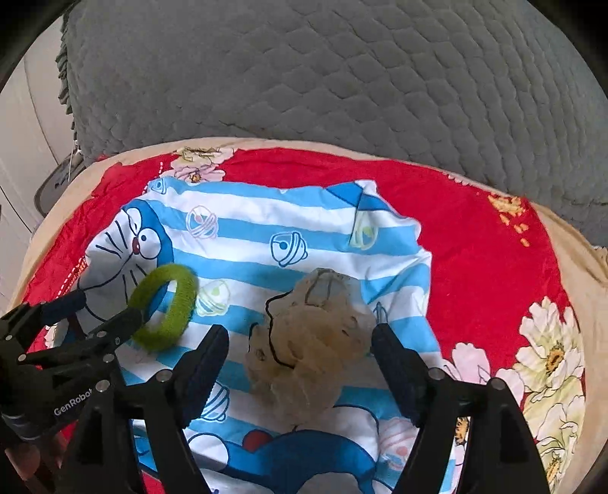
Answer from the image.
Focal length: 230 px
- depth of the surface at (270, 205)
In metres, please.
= 0.192
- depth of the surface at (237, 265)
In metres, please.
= 0.210
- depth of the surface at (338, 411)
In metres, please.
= 0.143
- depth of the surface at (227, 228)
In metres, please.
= 0.207
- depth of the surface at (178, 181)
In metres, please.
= 0.219
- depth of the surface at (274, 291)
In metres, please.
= 0.196
